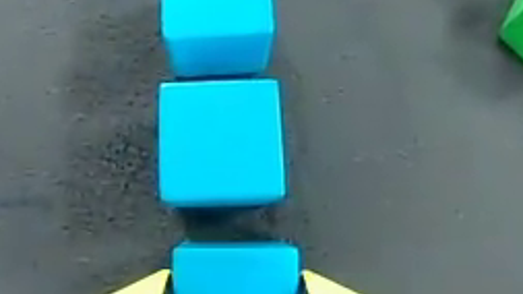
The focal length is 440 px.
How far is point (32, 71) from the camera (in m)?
0.141
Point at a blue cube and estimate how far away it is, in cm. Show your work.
Location: (218, 1)
Edge pixels: (162, 10), (271, 10)
Span in the image = 271 − 162 = 109 px
Real span ≈ 3.0 cm
Distance = focal length × real span ÷ span in the image = 440 × 3.0 ÷ 109 = 12.1 cm
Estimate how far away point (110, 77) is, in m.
0.141
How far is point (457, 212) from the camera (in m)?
0.132
